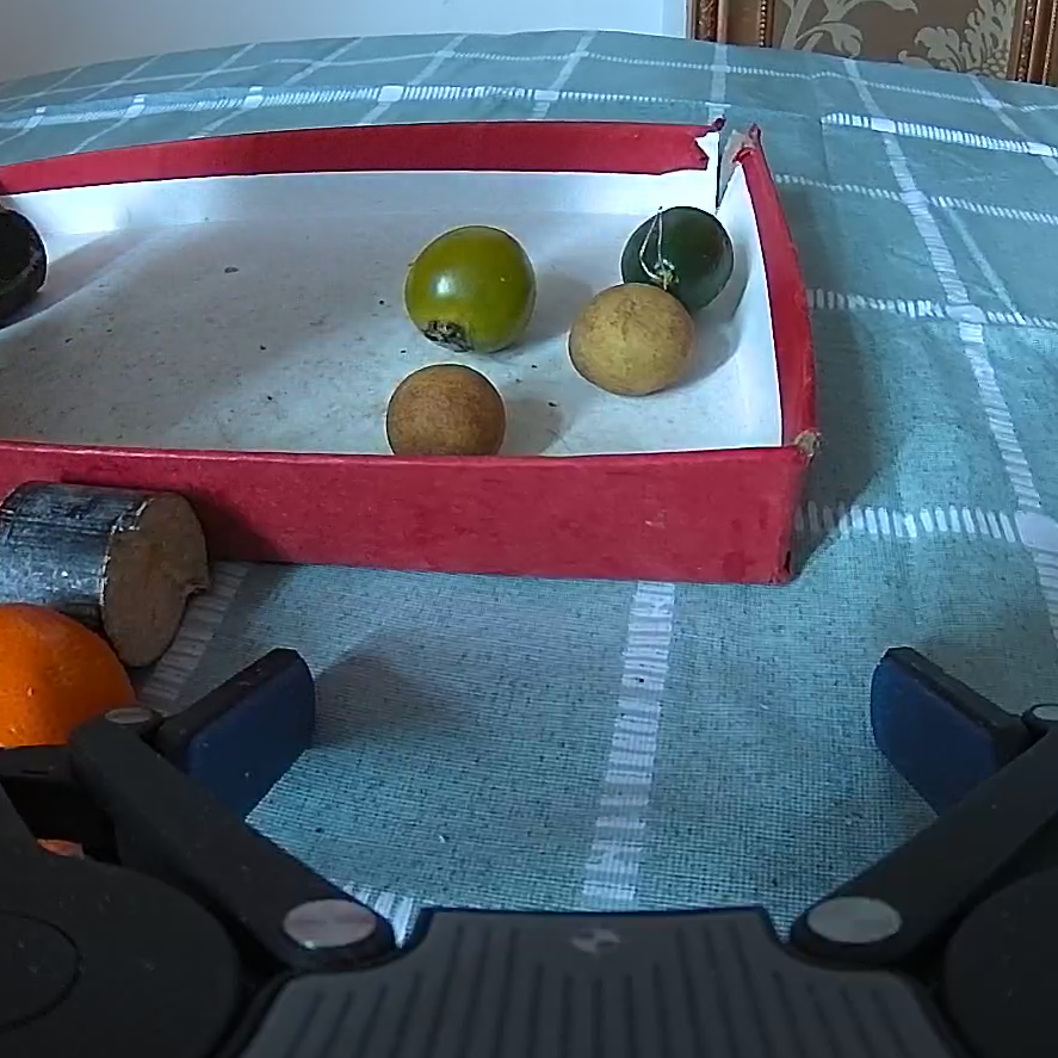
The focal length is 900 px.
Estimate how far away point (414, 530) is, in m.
0.169
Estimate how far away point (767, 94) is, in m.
0.473
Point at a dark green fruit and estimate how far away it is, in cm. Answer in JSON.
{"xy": [685, 253], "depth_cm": 23.4}
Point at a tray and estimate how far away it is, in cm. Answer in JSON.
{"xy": [215, 345], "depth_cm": 25.0}
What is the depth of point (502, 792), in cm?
14.0
